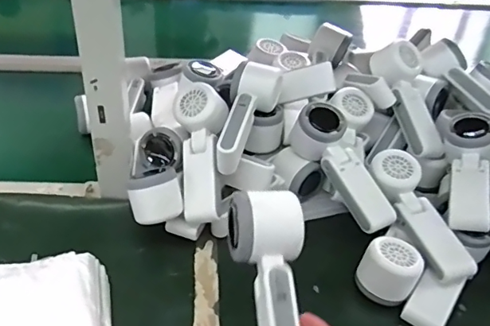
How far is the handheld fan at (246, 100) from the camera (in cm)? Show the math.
Edge pixels: (257, 63), (230, 174)
Actual size ≈ 13.9 cm
Size in pixels = sqrt((257 - 230)^2 + (174 - 63)^2) = 114 px
Focal length ≈ 490 px
Distance from the camera = focal length * actual size / size in pixels = 490 * 13.9 / 114 = 59.7 cm
